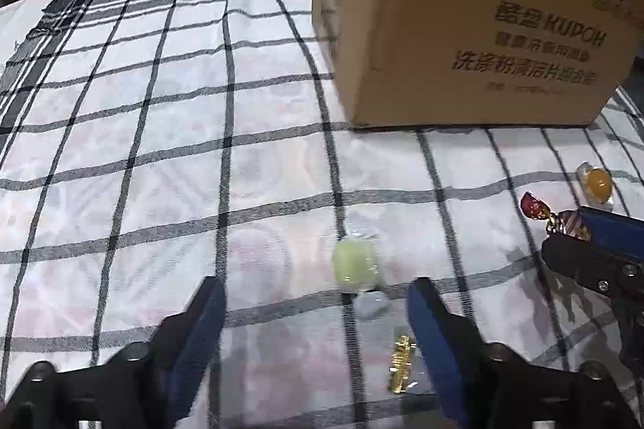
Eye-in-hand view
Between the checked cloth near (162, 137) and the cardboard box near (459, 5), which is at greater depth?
checked cloth
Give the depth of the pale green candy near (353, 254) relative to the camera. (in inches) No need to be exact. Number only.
6
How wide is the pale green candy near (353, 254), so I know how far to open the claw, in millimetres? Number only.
20
